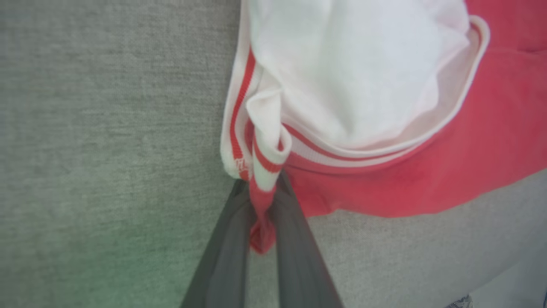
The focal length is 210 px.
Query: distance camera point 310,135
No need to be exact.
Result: 90 mm
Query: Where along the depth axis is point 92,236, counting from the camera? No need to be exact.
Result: 78 mm
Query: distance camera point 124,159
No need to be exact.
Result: 79 mm
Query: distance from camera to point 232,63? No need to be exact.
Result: 89 mm
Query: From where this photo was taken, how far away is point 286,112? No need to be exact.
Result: 87 mm
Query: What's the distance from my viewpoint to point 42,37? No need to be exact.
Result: 69 mm
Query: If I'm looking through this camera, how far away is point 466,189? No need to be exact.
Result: 143 mm
